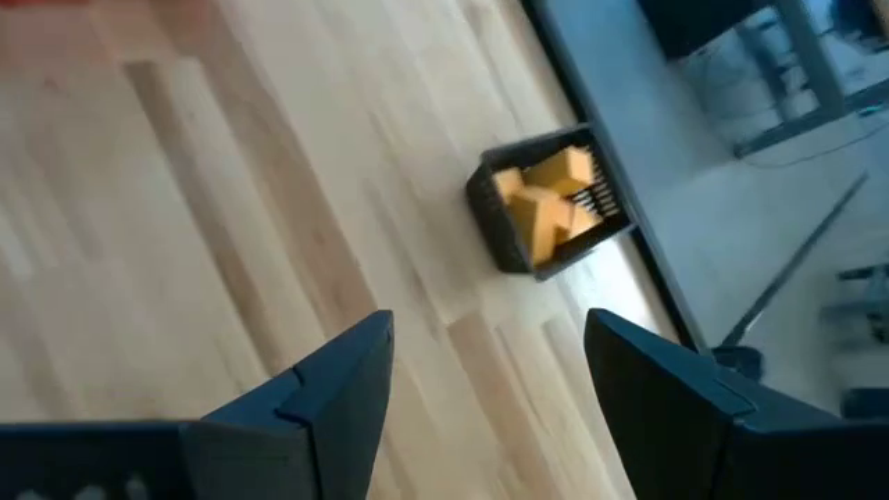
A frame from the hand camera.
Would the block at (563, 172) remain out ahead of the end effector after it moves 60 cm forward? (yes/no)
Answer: No
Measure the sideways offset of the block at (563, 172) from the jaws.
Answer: 3.4 in right
